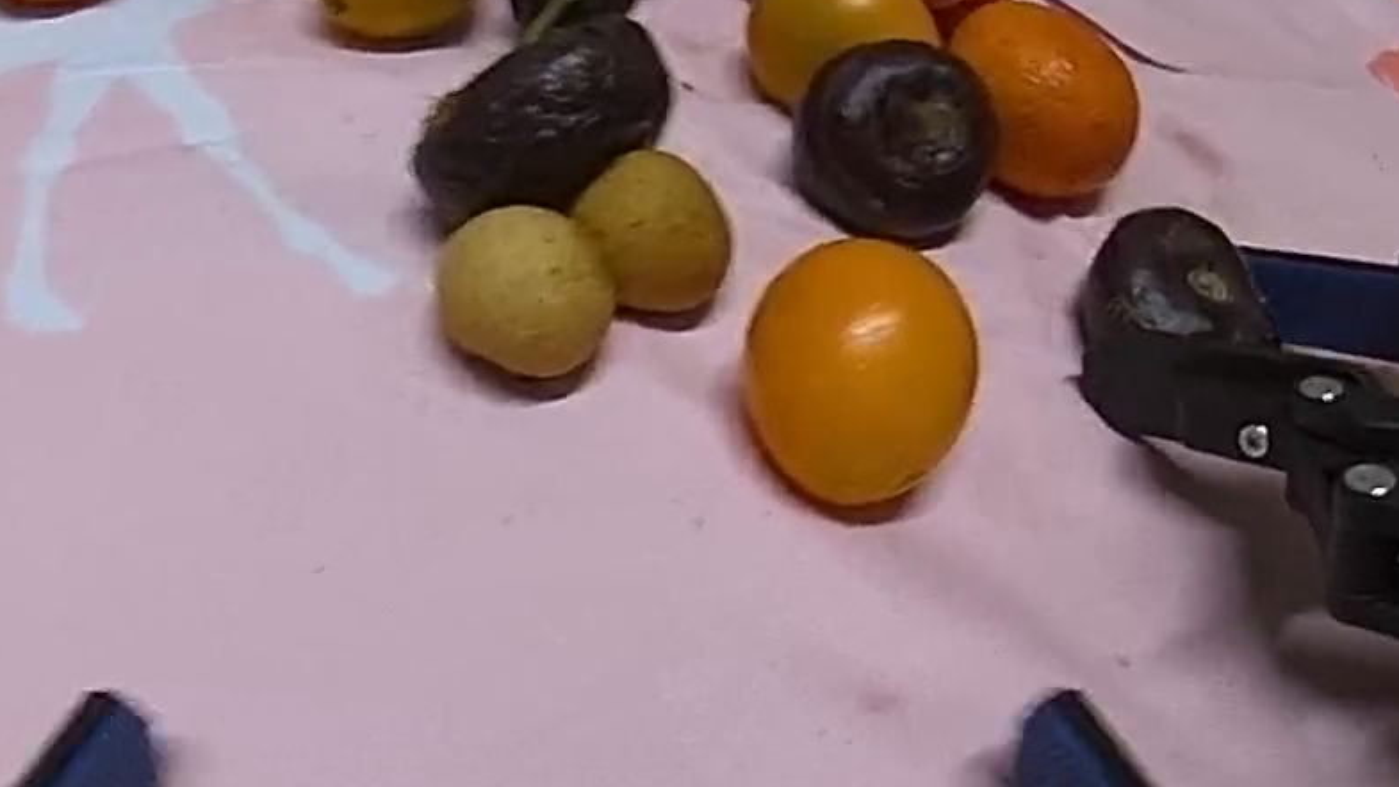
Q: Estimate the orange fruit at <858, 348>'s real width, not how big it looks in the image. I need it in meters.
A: 0.033 m
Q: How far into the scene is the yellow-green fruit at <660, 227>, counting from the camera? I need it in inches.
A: 6.5 in
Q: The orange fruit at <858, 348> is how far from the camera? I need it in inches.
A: 5.6 in
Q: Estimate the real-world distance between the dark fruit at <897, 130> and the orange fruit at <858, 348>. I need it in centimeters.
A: 6.1 cm
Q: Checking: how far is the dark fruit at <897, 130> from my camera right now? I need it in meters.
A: 0.185 m
